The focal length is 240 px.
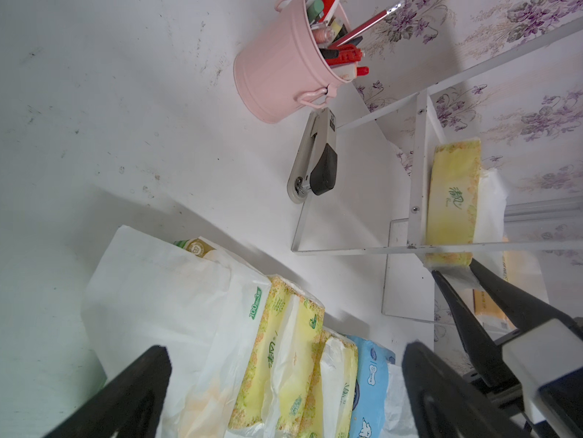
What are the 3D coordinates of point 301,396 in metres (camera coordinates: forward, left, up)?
(0.253, -0.011, -0.169)

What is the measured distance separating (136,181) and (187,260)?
3.23 inches

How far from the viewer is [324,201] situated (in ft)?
1.319

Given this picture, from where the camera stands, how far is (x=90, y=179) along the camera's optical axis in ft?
0.611

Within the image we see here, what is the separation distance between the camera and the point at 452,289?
0.220 m

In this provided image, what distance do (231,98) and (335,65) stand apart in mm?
122

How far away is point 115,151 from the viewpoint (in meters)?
0.200

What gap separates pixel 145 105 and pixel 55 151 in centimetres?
7.8

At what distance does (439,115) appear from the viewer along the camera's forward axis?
0.592 metres

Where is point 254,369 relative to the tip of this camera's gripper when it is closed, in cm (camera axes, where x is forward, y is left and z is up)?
(12.4, 3.2, -7.6)

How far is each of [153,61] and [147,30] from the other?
28mm

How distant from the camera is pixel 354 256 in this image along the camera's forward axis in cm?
45.1

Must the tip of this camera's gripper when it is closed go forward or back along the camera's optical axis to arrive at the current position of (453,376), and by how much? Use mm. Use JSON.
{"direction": "back", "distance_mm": 21}

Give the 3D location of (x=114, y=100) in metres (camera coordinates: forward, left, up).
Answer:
(0.203, 0.148, 0.093)

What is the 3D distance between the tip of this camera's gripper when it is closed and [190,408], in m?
0.128

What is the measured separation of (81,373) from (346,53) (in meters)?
0.341

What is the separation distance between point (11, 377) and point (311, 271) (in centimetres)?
29.2

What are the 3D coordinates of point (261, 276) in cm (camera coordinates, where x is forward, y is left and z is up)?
(23.5, 2.9, -5.1)

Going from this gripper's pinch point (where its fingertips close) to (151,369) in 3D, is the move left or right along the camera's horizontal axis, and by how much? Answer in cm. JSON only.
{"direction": "left", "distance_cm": 4.7}

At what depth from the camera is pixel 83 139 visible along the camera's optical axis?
0.186m

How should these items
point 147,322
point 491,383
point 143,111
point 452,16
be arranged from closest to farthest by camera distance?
point 147,322
point 491,383
point 143,111
point 452,16

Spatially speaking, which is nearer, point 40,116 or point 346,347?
point 40,116

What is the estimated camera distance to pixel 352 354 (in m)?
0.326

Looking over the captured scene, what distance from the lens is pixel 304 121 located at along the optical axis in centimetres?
38.7

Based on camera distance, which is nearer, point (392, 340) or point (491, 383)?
point (491, 383)

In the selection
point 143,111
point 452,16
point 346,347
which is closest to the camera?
point 143,111
